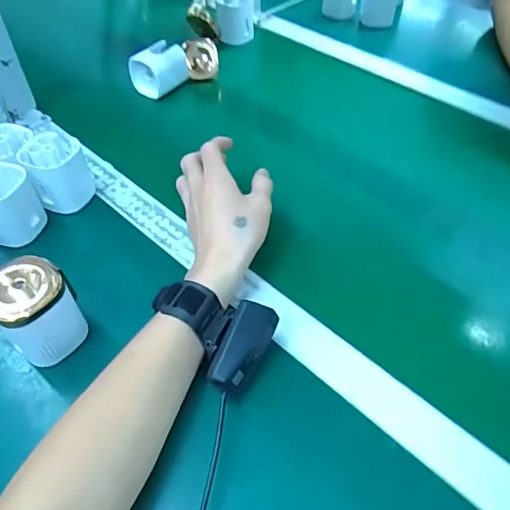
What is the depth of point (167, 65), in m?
0.631
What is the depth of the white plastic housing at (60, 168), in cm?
49.2
